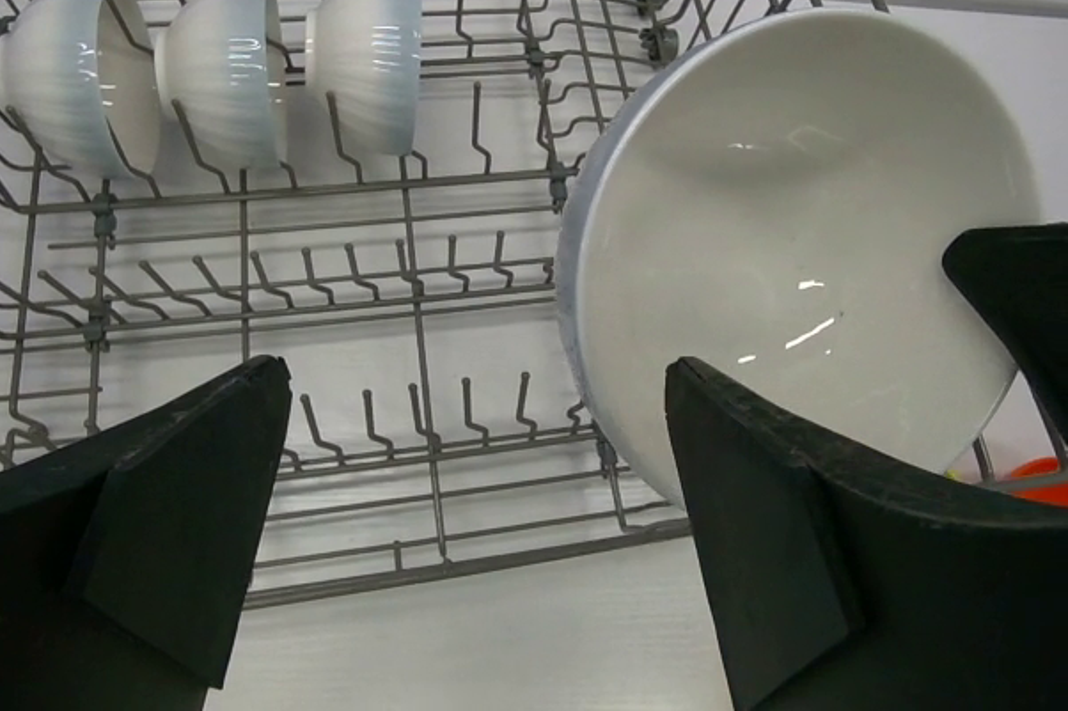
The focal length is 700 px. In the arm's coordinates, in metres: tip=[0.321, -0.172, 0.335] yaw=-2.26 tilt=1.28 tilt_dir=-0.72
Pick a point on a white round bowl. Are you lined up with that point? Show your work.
White round bowl: pixel (68, 68)
Going straight down, the gripper lands at: (436, 504)
Offset right in the image ≈ -0.206 m
Offset up in the image ≈ 0.207 m
Image right, in the arm's axes = (cos(yaw), sin(yaw)) = (cos(-2.26), sin(-2.26)) = (-0.636, -0.772)
Image up, in the arm's axes = (-sin(yaw), cos(yaw)) = (0.772, -0.636)
Move = offset right × image right + offset up × image up = -0.206 × (-0.636, -0.772) + 0.207 × (0.772, -0.636) = (0.291, 0.027) m
Target = tip + move = (0.321, -0.172) + (0.291, 0.027) = (0.612, -0.145) m
Distance to move = √(0.291² + 0.027²) = 0.292 m
Lined up (within 0.02 m)? 0.292 ≥ 0.02, so no
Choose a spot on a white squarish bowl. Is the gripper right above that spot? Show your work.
White squarish bowl: pixel (364, 32)
Going straight down, the gripper lands at: (436, 504)
Offset right in the image ≈ -0.052 m
Offset up in the image ≈ 0.241 m
Image right, in the arm's axes = (cos(yaw), sin(yaw)) = (cos(-2.26), sin(-2.26)) = (-0.636, -0.772)
Image up, in the arm's axes = (-sin(yaw), cos(yaw)) = (0.772, -0.636)
Move = offset right × image right + offset up × image up = -0.052 × (-0.636, -0.772) + 0.241 × (0.772, -0.636) = (0.219, -0.113) m
Target = tip + move = (0.321, -0.172) + (0.219, -0.113) = (0.540, -0.285) m
Distance to move = √(0.219² + (-0.113)²) = 0.246 m
Lined up (within 0.02 m)? 0.246 ≥ 0.02, so no
